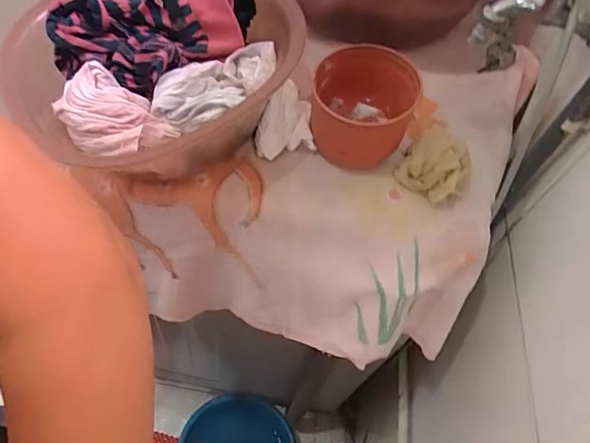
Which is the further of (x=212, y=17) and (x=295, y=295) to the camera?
(x=295, y=295)

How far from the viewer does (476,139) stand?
0.58m

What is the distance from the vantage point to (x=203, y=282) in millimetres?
573

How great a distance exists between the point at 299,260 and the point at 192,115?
0.19 meters

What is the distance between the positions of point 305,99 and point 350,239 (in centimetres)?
17.5

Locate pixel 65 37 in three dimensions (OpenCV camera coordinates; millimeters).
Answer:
(-230, -182, 462)

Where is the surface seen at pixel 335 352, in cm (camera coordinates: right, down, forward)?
(4.6, 15.5, 55.2)

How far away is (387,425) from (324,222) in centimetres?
82.7

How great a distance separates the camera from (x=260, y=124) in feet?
1.68

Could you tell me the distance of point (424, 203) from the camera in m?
0.50

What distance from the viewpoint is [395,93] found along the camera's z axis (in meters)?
0.50

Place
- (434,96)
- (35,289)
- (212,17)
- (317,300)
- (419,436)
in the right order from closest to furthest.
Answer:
(35,289) → (212,17) → (317,300) → (434,96) → (419,436)

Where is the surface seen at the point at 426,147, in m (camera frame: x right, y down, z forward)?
(0.133, -0.074, 0.494)

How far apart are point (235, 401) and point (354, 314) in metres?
0.67

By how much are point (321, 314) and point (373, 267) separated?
88mm

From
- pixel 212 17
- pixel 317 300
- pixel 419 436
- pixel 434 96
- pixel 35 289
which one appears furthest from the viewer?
pixel 419 436

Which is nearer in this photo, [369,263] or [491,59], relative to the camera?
[369,263]

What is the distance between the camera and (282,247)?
510mm

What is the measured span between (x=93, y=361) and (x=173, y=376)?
97.1 cm

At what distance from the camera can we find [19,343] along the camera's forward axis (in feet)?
0.61

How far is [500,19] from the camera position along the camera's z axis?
434 millimetres

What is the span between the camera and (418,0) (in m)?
0.55

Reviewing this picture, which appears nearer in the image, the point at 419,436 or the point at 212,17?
the point at 212,17
